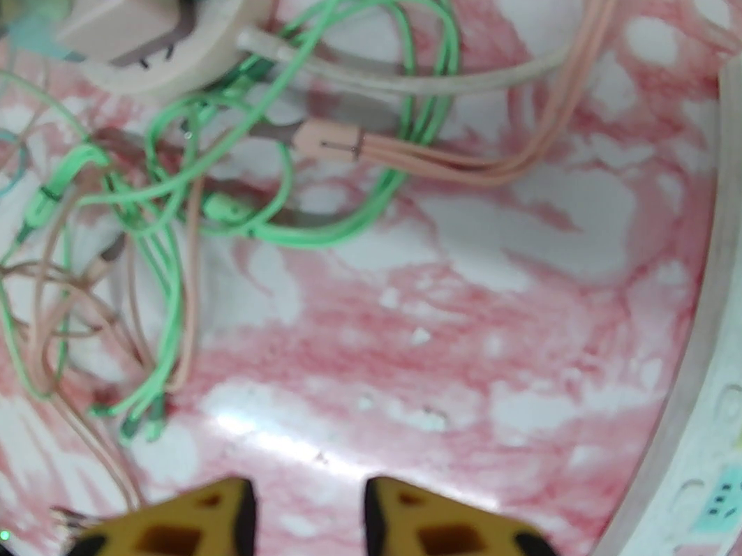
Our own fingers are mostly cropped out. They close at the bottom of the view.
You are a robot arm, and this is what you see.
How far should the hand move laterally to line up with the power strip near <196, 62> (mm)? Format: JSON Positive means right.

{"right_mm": -46}

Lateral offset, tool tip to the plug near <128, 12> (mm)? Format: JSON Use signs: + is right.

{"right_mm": -64}

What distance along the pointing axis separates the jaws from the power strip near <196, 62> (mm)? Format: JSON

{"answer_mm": 125}

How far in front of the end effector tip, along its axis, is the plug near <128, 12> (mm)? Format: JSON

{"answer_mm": 101}

